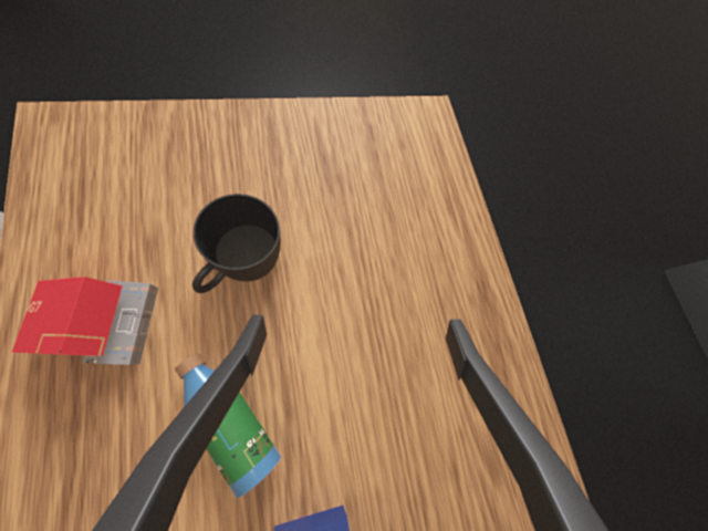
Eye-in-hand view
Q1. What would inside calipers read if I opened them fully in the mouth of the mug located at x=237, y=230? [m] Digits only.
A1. 0.094

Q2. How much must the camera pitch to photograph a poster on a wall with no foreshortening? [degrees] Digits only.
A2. 70

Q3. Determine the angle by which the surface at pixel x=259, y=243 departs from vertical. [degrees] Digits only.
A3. 90

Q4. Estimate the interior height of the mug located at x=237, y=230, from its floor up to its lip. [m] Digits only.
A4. 0.076

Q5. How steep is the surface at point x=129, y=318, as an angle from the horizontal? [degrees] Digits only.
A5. 0

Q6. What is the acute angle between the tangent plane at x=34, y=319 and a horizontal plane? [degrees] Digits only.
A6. 30

